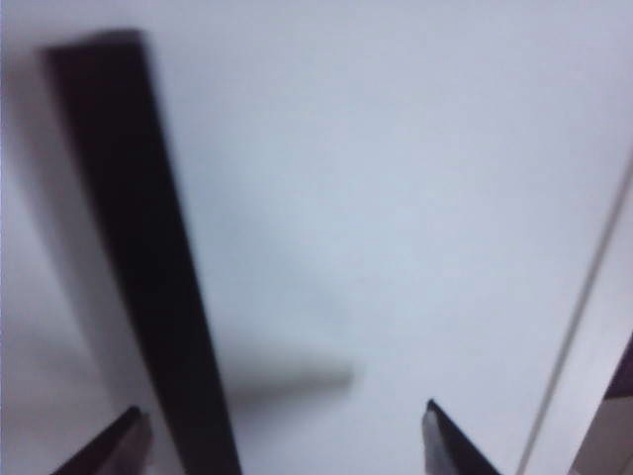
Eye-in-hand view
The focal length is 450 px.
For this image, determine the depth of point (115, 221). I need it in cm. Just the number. 8.6
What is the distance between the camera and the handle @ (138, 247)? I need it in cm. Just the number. 9.0
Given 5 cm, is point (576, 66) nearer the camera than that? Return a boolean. false
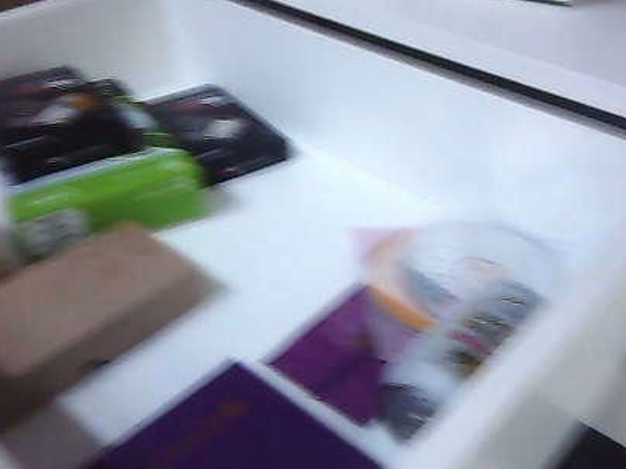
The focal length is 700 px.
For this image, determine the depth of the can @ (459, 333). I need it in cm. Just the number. 39.2
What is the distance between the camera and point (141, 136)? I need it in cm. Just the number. 58.2
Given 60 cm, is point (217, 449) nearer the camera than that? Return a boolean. true
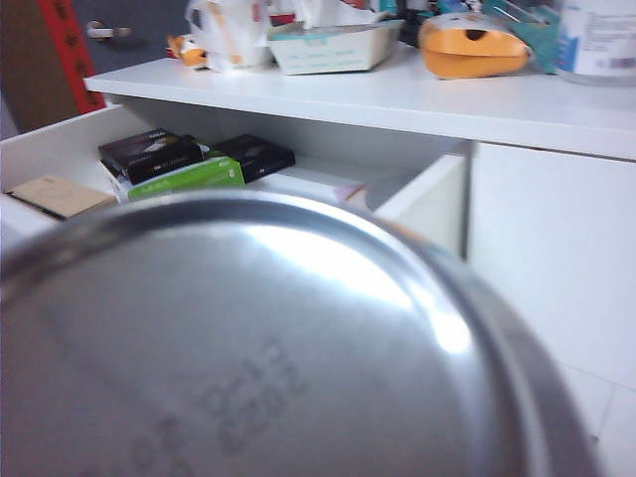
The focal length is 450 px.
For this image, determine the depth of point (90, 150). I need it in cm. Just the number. 65.3
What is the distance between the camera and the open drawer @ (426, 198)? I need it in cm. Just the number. 34.8
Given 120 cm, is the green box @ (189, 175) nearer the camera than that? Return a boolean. true
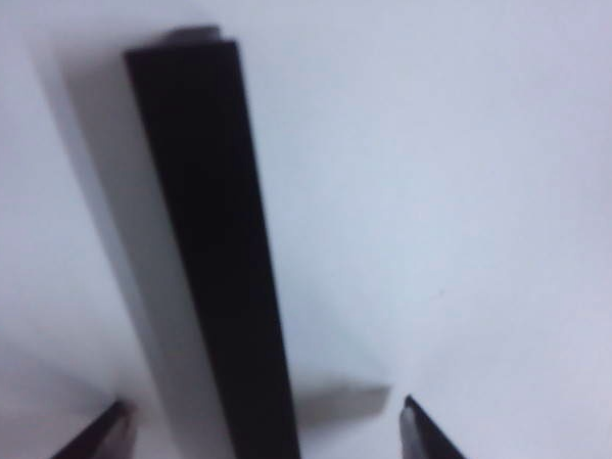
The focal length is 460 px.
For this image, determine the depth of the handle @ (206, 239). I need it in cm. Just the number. 8.5
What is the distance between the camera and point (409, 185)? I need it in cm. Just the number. 9.2
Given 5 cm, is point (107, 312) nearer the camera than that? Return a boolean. false
